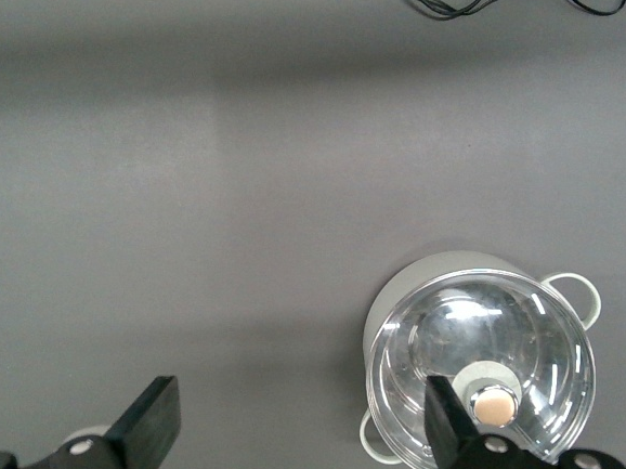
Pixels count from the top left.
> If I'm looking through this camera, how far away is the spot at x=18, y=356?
I'd estimate 64.4 centimetres.
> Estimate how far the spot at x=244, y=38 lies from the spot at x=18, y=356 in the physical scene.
Looks like 58.3 centimetres.
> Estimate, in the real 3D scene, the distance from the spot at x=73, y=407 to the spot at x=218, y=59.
That's roughly 56.4 centimetres.
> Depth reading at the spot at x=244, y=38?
56.7 centimetres, roughly.
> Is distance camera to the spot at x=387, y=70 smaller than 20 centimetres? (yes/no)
No
